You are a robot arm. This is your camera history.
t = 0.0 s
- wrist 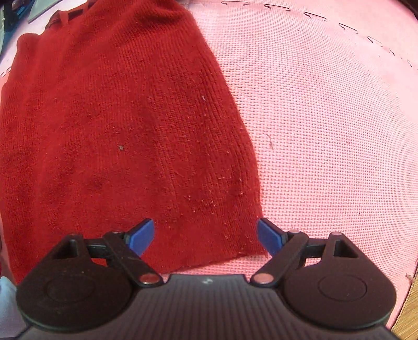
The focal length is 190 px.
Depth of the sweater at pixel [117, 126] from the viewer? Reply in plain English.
The sweater at pixel [117, 126] lies at roughly 0.210 meters from the camera.
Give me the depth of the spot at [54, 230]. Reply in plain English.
The camera's distance to the spot at [54, 230] comes out to 0.214 meters.
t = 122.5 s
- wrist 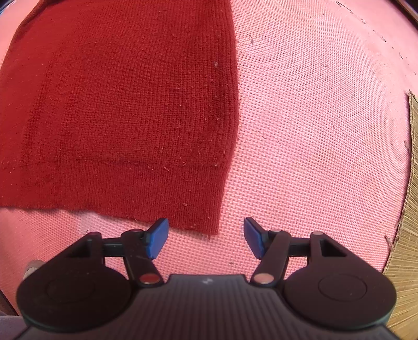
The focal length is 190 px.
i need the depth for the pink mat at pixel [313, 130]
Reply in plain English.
By my estimate, the pink mat at pixel [313, 130] is 0.191 meters from the camera.
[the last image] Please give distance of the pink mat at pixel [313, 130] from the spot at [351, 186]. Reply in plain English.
The pink mat at pixel [313, 130] and the spot at [351, 186] sit about 0.090 meters from each other.
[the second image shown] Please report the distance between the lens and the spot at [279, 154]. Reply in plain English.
The spot at [279, 154] is at a depth of 0.190 meters.
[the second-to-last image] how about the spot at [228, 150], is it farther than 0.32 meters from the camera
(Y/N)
N
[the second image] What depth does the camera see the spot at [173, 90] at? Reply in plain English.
The image puts the spot at [173, 90] at a depth of 0.178 meters.
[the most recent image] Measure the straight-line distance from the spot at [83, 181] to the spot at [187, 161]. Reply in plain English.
From the spot at [83, 181] to the spot at [187, 161] it is 0.120 meters.
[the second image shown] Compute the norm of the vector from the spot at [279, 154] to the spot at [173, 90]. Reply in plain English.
The spot at [279, 154] and the spot at [173, 90] sit about 0.126 meters from each other.
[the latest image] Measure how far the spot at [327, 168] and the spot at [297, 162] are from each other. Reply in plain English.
A straight line from the spot at [327, 168] to the spot at [297, 162] would be 0.043 meters long.
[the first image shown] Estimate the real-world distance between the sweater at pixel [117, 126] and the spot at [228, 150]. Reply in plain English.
A straight line from the sweater at pixel [117, 126] to the spot at [228, 150] would be 0.134 meters long.
